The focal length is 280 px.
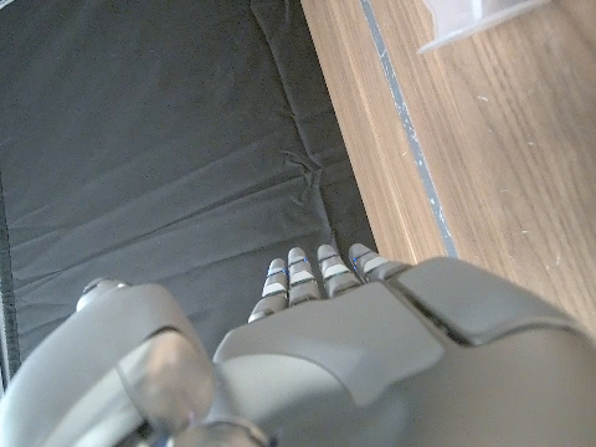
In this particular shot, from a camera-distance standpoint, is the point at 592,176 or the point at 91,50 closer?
the point at 592,176

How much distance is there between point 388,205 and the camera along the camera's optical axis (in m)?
0.430

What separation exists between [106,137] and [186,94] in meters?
0.220

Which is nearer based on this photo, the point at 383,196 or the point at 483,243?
the point at 483,243

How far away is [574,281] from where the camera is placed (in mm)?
171

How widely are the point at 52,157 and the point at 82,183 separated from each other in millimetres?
116

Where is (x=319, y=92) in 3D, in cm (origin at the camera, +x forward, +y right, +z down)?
(59.3, 4.1, -25.0)

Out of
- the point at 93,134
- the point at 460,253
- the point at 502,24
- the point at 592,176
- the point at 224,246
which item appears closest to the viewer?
the point at 592,176

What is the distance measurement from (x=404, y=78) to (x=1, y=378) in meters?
1.703

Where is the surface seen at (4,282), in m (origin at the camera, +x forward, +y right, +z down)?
(0.579, -0.710, 0.131)

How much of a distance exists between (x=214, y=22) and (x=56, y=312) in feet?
2.345

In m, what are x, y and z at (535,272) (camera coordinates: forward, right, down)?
(0.195, 0.148, 0.029)

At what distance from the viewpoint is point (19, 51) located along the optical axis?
0.675 m

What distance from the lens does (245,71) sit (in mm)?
612

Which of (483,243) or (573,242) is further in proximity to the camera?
(483,243)

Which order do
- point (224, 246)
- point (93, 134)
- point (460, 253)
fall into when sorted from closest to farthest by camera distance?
point (460, 253), point (224, 246), point (93, 134)

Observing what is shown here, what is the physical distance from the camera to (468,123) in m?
0.216

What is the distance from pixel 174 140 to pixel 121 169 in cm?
14.4

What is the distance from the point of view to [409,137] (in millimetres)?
308

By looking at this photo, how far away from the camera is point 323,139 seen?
578 millimetres

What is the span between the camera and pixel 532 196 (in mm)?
182

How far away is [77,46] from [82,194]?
1.212ft

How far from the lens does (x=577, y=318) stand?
0.176 meters
